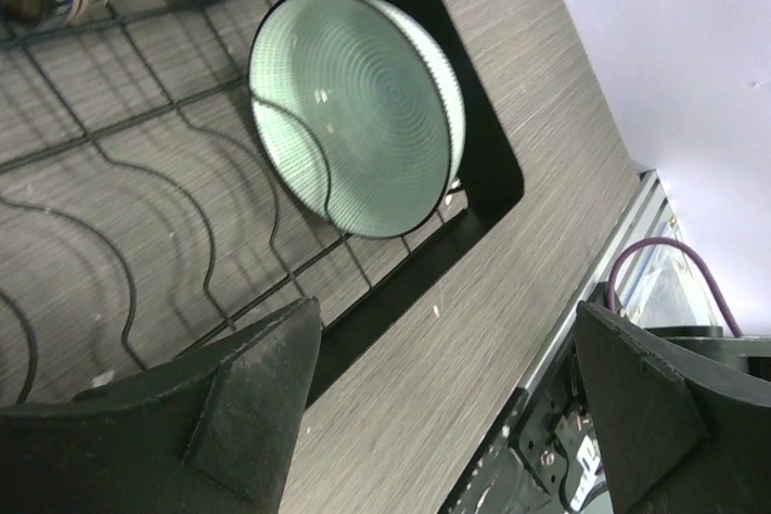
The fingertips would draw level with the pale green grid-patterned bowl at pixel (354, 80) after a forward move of 13.0 centimeters.
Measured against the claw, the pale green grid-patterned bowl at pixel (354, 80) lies left.
